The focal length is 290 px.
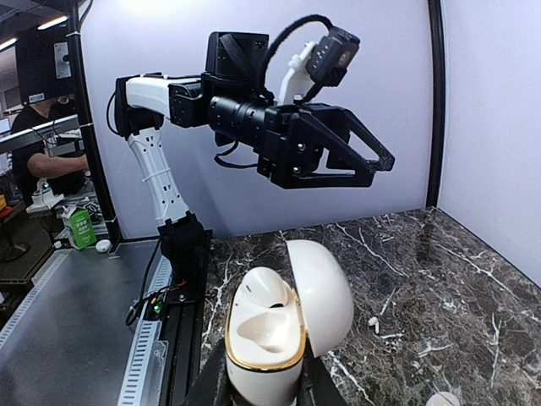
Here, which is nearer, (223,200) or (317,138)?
(317,138)

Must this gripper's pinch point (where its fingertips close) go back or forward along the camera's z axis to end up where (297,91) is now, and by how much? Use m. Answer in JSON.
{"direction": "forward", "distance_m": 0.162}

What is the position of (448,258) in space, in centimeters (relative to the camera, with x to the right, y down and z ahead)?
(43.5, 12.8, 57.5)

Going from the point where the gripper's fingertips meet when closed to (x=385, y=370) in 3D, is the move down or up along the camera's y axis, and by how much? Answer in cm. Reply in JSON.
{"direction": "down", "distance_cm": 19.6}

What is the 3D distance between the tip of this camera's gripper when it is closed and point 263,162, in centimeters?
19.2

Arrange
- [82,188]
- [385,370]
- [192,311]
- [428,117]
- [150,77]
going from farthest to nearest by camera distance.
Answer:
[82,188] > [428,117] > [192,311] > [150,77] > [385,370]

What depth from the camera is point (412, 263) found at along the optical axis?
58.3cm

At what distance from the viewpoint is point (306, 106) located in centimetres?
25.6

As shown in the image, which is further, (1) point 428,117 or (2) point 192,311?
(1) point 428,117

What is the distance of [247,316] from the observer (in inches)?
3.26

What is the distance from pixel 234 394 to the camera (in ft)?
0.228

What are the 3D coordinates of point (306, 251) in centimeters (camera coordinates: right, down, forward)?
(1.4, 1.6, 9.4)

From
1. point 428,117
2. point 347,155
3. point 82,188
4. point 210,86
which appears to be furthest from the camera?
point 82,188

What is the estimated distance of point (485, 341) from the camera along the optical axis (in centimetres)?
35.0

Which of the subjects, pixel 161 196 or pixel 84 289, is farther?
pixel 84 289

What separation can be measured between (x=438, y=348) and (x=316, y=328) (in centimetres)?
44.6

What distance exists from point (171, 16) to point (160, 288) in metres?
0.643

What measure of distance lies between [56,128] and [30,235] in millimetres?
2812

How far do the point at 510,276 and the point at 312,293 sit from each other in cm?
68.0

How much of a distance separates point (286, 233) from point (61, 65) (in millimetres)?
853

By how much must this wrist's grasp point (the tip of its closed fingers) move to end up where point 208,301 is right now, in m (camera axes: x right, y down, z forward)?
(-0.108, 0.143, 0.455)

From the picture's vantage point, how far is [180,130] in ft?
2.303

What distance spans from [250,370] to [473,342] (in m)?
0.498

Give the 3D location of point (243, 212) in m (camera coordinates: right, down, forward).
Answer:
(-0.055, 0.025, 0.809)

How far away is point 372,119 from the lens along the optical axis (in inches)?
29.71

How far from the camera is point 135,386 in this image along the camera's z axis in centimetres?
35.8

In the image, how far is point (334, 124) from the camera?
0.281 m
